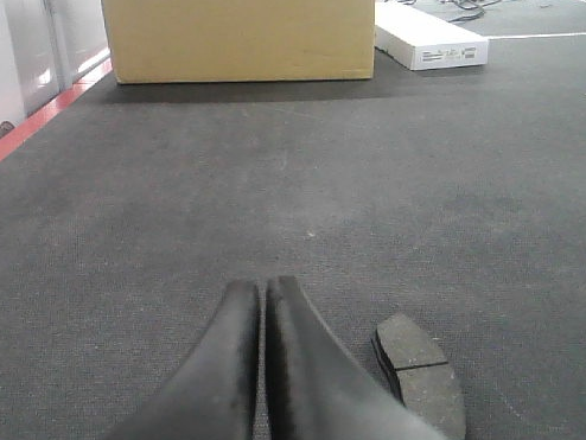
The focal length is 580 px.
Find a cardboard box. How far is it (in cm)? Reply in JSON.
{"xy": [249, 4], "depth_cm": 98.0}
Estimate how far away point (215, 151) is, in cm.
72.7
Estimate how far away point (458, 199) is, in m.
0.57
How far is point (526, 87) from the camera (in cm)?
92.4
